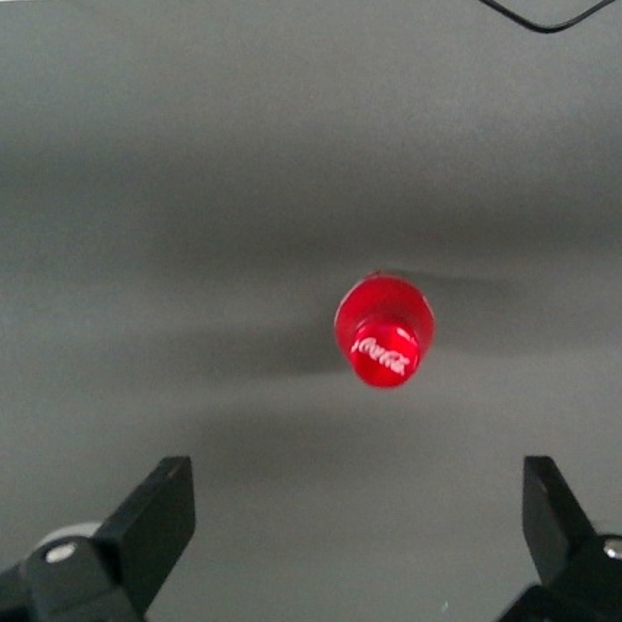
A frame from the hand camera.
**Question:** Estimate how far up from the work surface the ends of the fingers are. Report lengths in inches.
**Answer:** I'd estimate 9.5 inches.

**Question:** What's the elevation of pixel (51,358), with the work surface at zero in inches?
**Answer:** Its height is 0.0 inches.

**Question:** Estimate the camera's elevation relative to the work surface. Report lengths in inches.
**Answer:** The camera is at 15.5 inches.

